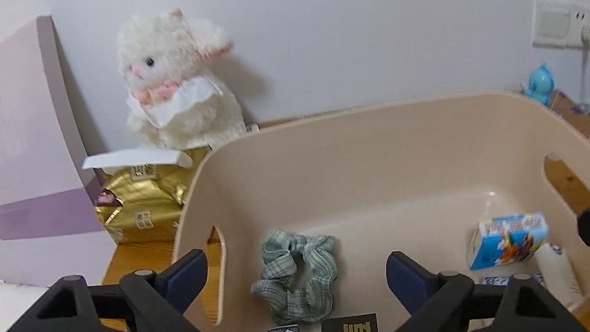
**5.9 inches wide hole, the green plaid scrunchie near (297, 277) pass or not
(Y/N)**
Y.

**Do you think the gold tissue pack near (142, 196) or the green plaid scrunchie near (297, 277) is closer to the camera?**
The closer one is the green plaid scrunchie.

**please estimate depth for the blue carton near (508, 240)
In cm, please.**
I'd say 22.6 centimeters.

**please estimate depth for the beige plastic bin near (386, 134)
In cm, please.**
Roughly 28.2 centimeters from the viewpoint.

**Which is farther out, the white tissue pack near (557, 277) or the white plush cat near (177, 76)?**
The white plush cat is the more distant one.

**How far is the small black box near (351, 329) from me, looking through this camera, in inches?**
Roughly 9.0 inches.

